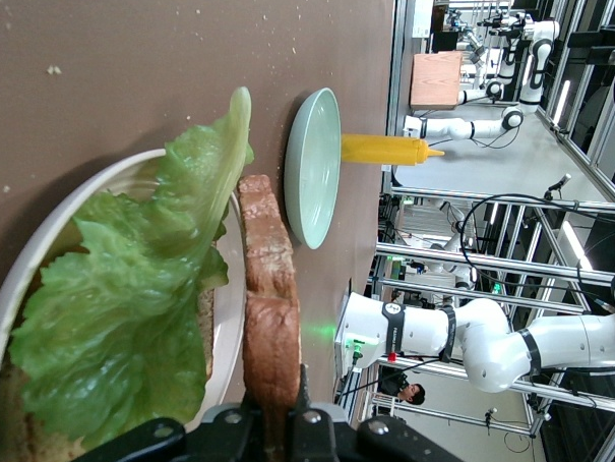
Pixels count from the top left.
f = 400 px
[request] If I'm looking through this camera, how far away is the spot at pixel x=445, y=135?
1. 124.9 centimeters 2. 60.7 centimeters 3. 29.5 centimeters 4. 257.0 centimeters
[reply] 4
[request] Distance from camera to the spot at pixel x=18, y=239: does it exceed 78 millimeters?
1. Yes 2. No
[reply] 1
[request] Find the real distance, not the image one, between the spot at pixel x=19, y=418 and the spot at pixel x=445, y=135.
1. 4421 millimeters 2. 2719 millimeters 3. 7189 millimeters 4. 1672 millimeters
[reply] 2
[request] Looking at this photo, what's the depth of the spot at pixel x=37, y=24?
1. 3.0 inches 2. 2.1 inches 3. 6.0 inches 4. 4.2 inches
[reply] 3
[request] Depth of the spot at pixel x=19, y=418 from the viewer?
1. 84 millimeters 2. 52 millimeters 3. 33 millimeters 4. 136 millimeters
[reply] 4
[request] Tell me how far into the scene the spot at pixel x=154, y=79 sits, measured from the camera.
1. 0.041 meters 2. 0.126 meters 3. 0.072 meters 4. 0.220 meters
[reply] 4
